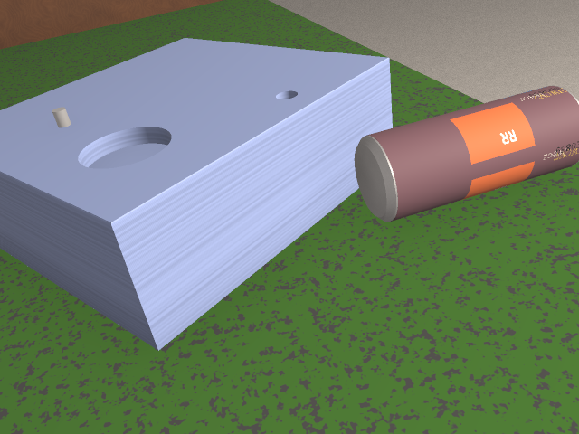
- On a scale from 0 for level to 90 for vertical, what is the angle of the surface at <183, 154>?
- 0°
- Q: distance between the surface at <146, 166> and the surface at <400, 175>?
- 14cm
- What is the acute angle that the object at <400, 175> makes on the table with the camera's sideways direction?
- 18°
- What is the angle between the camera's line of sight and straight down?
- 58°
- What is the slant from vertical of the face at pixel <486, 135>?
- 46°
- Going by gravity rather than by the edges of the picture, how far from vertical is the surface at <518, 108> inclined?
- 72°
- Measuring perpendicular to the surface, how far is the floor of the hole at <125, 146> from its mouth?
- 1cm
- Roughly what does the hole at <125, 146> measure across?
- 5cm
